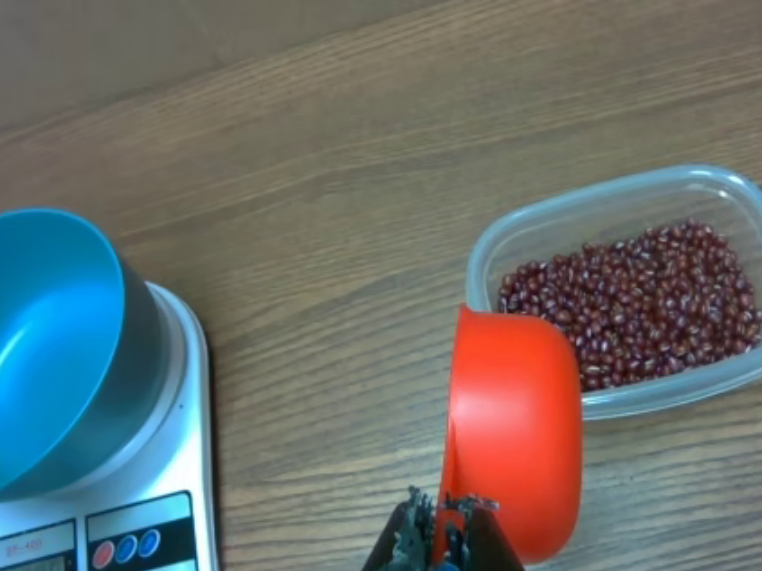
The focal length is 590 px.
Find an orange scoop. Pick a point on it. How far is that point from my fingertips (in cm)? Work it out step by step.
Where the fingertips would meet: at (458, 536), depth ≈ 9.5 cm
Orange scoop: at (514, 380), depth ≈ 12.2 cm
Ahead = object depth − fingertip depth = 12.2 − 9.5 = 2.7 cm
Right of the fingertips ≈ 1.2 cm
Down from the fingertips ≈ -2.2 cm
Distance = √(ahead² + right² + down²) = √(2.7² + 1.2² + (-2.2)²) = 3.7 cm
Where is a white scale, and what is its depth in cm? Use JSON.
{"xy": [90, 557], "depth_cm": 33.4}
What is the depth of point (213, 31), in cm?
48.1
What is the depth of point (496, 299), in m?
0.327
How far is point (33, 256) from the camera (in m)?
0.354
